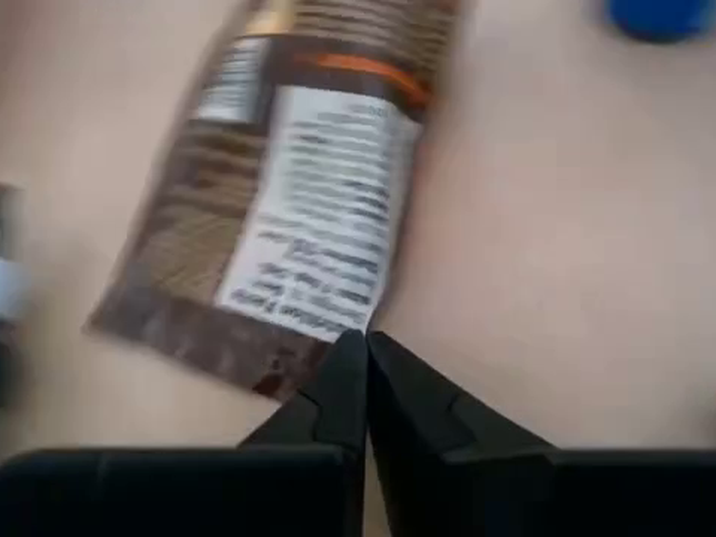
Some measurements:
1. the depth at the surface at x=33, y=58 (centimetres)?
18.4 cm.
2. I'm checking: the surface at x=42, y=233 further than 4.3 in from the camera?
yes
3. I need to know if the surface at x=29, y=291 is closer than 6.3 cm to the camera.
no
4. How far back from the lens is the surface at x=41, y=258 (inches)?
5.6 in.
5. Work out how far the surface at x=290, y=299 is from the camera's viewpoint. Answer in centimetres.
Estimated at 11.9 cm.
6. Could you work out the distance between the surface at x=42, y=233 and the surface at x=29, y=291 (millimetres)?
Looks like 20 mm.
